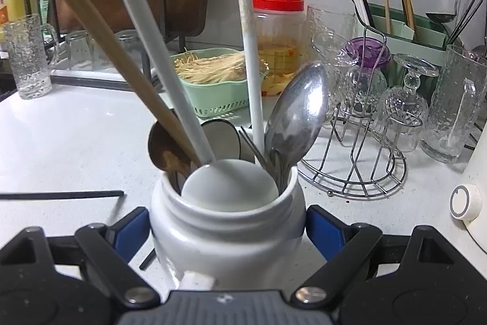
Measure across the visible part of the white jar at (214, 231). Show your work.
True span ~ 6.5 cm
Edge pixels: (152, 234), (304, 227)
Apparent span = sqrt((304 - 152)**2 + (234 - 227)**2) = 152 px
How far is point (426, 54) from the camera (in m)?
0.342
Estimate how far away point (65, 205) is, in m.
0.272
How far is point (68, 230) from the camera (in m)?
0.244
